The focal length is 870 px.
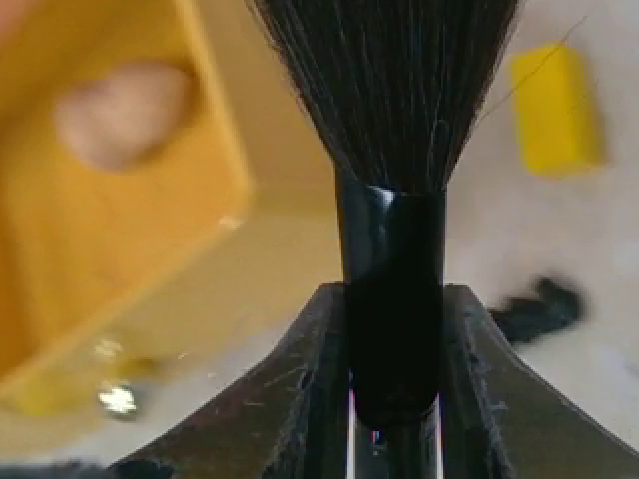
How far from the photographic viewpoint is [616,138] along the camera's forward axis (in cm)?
34.4

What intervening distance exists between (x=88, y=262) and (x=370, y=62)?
12.13 inches

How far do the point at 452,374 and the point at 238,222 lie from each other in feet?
0.454

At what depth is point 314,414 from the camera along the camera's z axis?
0.094 m

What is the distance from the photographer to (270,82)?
265mm

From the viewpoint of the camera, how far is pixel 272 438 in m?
0.085

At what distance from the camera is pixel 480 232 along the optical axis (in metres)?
0.383

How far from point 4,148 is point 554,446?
41.2cm

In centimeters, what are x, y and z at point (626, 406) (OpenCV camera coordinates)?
(12.2, 6.6, 33.5)

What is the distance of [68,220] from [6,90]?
0.066 m

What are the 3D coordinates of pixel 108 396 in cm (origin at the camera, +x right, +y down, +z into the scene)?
(-7.1, 5.3, 31.3)

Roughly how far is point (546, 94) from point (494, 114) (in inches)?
1.81

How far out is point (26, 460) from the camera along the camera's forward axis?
385 millimetres

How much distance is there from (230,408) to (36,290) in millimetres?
353

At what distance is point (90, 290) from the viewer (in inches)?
15.69

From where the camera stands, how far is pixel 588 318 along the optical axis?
0.348 metres

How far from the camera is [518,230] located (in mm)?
371

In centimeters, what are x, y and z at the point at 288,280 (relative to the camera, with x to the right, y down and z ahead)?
(-0.9, 1.3, 28.8)
